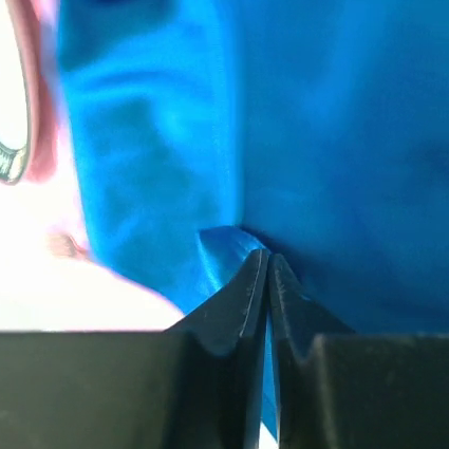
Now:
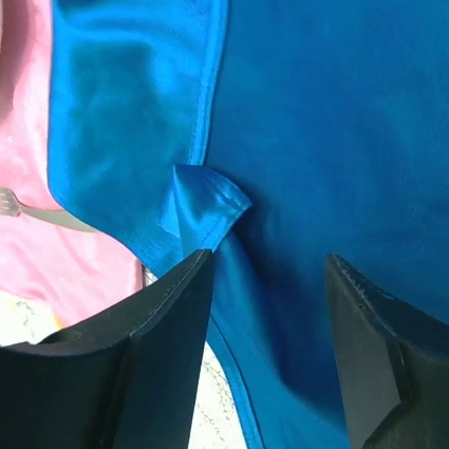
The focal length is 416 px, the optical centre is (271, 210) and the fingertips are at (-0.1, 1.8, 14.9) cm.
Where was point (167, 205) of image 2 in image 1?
[197, 259]
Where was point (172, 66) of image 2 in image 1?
[181, 116]
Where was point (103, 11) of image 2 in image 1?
[104, 66]
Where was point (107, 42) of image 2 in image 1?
[112, 101]
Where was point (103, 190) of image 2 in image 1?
[135, 246]
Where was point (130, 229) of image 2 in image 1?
[169, 282]
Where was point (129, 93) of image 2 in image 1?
[142, 150]
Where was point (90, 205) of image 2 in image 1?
[125, 261]
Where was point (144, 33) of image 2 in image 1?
[147, 85]
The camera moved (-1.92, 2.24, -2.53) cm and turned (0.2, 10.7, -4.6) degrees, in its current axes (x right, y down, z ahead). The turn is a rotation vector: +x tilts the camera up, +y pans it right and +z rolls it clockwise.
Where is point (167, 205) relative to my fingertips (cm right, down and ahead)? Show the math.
Same point in image 1: (197, 259)
Lens distortion: small
Corrected for the turn = (197, 259) rotated by (-0.2, -10.7, 4.6) degrees = (109, 253)
Disparity in x = 109 − 167 = -58 px
Pixels from centre = 109 − 271 = -162 px
Depth = (focal length × move right − pixels from centre × move ahead) / disparity = (416 × (-1.92) − (-162) × (-2.53)) / (-58) = (-798.72 − 409.86) / (-58) = -1208.58 / (-58) = 20.8 cm
Right of the camera = (x − centre x) × depth / focal length = (167 − 271) × 20.8 / 416 = -5.2 cm
Down from the camera = (y − centre y) × depth / focal length = (205 − 210) × 20.8 / 416 = -0.2 cm
Offset = (right, down, depth) − fingertips = (-5.2, -0.2, 20.8) − (-0.1, 1.8, 14.9) = (-5.1, -2.0, 5.9) cm
Is that point where the fingertips would close? no
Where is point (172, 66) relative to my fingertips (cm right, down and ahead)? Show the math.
Same point in image 1: (181, 116)
Lens distortion: small
Corrected for the turn = (181, 116) rotated by (-0.2, -10.7, 4.6) degrees = (104, 101)
Disparity in x = 104 − 172 = -68 px
Pixels from centre = 104 − 271 = -167 px
Depth = (focal length × move right − pixels from centre × move ahead) / disparity = (416 × (-1.92) − (-167) × (-2.53)) / (-68) = (-798.72 − 422.51) / (-68) = -1221.23 / (-68) = 18.0 cm
Right of the camera = (x − centre x) × depth / focal length = (172 − 271) × 18.0 / 416 = -4.3 cm
Down from the camera = (y − centre y) × depth / focal length = (66 − 210) × 18.0 / 416 = -6.2 cm
Offset = (right, down, depth) − fingertips = (-4.3, -6.2, 18.0) − (-0.1, 1.8, 14.9) = (-4.2, -8.0, 3.1) cm
Is that point where the fingertips would close? no
